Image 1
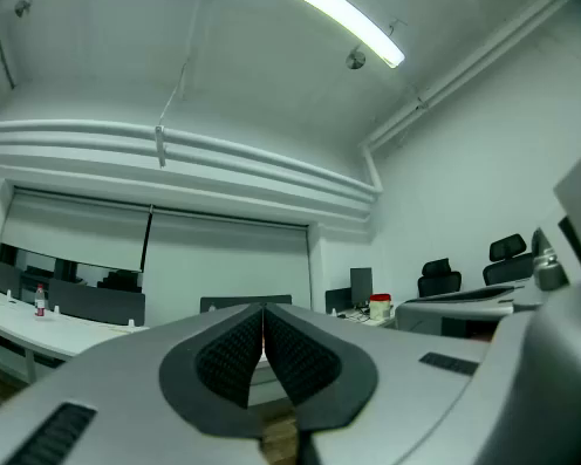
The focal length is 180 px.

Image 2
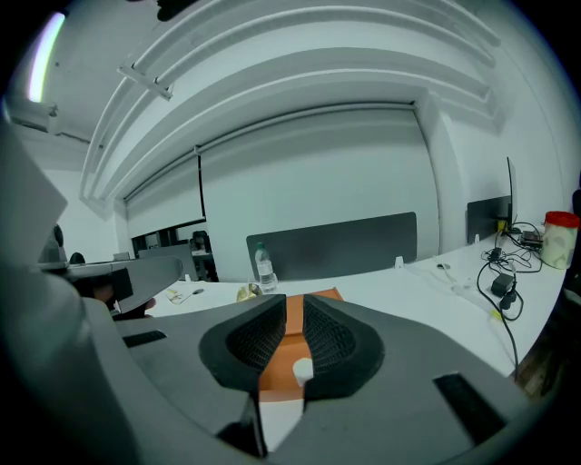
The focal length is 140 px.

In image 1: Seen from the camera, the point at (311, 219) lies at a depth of 2.15 m.
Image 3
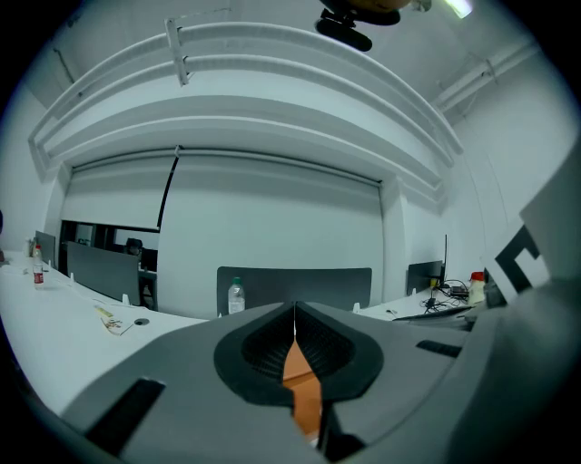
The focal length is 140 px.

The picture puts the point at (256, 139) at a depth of 0.82 m.
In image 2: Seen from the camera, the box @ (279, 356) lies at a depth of 0.26 m.
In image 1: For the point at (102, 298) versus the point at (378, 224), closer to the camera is the point at (102, 298).
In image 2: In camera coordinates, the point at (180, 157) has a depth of 1.02 m.
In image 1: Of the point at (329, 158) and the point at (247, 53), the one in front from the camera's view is the point at (247, 53).
